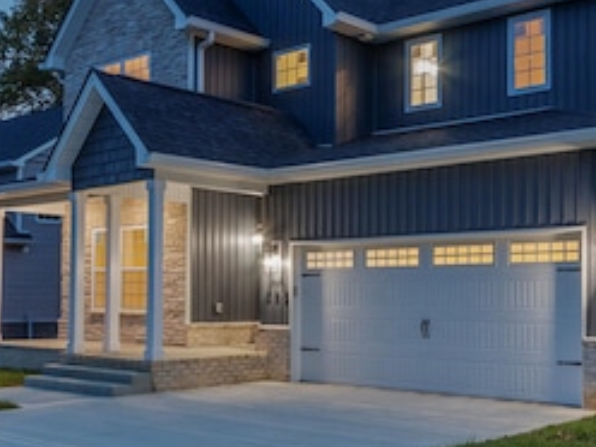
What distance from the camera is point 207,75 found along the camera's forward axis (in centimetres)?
1596

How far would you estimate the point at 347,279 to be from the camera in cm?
1334

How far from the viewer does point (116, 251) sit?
14603 mm

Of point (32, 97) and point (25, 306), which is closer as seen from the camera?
point (25, 306)

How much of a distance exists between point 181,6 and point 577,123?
293 inches

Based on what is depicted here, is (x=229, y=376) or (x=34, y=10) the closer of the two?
(x=229, y=376)

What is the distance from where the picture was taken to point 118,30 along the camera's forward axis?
57.7ft

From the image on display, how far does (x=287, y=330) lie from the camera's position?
45.4 feet

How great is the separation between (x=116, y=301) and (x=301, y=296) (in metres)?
2.92

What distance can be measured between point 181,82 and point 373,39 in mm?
3374

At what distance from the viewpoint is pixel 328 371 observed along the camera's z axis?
1347 cm

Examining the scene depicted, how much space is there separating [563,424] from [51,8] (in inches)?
1184

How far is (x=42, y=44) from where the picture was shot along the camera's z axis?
35.7 m

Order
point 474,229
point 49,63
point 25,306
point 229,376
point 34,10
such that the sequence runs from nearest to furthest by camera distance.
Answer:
point 474,229 → point 229,376 → point 49,63 → point 25,306 → point 34,10

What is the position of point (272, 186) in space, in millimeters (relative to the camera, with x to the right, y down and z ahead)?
(-363, -572, 14054)

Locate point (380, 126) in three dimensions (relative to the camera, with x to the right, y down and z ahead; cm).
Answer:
(138, -163, 1539)

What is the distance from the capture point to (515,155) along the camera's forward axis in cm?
1110

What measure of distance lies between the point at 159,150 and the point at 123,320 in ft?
15.8

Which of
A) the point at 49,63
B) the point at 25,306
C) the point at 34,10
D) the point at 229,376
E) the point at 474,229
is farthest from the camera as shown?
the point at 34,10

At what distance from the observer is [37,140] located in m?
24.7

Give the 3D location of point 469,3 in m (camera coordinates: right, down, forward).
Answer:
(2.61, -3.34, 13.79)

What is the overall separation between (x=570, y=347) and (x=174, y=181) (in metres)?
5.75

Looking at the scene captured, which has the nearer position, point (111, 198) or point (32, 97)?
point (111, 198)
